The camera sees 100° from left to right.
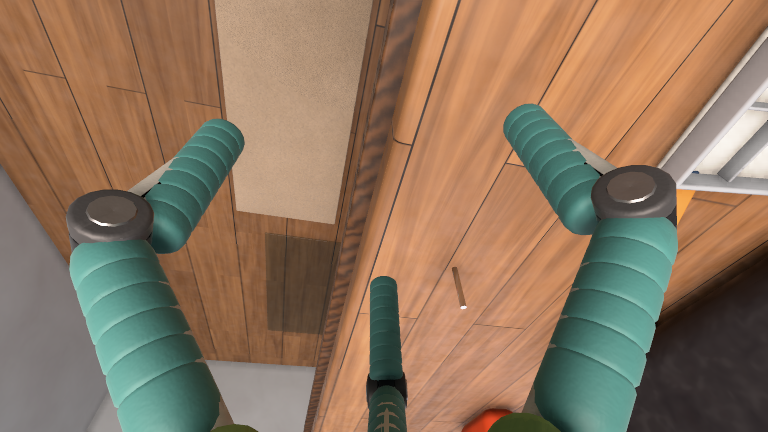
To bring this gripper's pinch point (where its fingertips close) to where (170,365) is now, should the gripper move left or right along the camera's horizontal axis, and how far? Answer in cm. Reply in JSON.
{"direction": "left", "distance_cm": 3.3}

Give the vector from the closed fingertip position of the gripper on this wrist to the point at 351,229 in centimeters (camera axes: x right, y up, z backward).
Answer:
(-5.9, -3.4, -48.4)

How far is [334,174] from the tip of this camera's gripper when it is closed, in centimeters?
123.2

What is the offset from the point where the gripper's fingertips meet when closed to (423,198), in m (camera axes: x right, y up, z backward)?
(0.060, 0.017, -0.346)

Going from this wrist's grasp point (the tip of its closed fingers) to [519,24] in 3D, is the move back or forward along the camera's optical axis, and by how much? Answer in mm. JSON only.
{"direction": "forward", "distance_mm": 195}

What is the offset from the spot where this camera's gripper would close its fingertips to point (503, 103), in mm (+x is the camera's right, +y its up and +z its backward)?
(142, 123, -251)

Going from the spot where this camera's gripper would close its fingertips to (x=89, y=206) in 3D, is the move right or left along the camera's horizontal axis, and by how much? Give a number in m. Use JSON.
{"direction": "left", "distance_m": 0.056}

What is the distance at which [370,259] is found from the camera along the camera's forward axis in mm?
566

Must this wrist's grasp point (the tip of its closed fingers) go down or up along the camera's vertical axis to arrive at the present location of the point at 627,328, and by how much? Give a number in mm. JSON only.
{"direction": "down", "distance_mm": 27}

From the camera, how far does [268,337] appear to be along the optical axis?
2275mm

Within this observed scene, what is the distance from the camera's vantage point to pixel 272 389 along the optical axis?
244.1cm

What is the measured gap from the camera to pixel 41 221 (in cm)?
148.7

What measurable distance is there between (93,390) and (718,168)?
3.034m

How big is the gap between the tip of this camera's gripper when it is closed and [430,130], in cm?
29.5

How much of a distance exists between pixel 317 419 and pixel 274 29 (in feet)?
4.294

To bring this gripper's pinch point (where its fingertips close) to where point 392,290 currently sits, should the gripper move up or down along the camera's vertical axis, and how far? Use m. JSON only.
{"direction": "down", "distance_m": 0.045}

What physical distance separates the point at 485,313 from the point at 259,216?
1147 mm

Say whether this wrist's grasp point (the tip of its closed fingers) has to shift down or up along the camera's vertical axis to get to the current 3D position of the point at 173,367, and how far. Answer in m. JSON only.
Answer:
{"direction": "down", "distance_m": 0.034}

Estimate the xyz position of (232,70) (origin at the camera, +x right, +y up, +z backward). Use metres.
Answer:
(-0.488, 0.469, -1.049)

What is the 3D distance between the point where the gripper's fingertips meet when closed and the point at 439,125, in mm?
295
